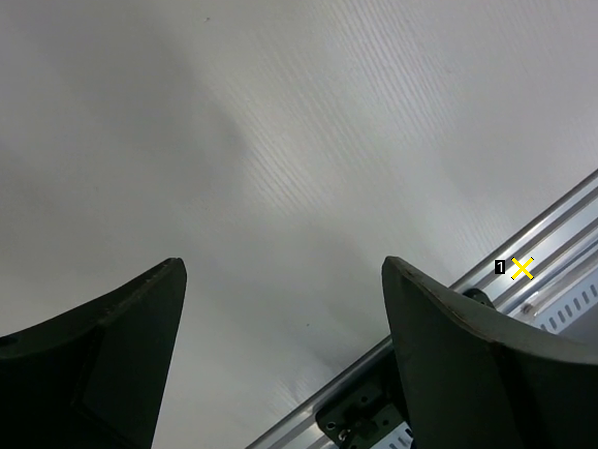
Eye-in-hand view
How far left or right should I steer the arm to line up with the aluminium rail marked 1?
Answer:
Best guess: 22.9 cm to the right.
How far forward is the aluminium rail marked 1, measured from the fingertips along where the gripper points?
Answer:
13.0 cm or so.
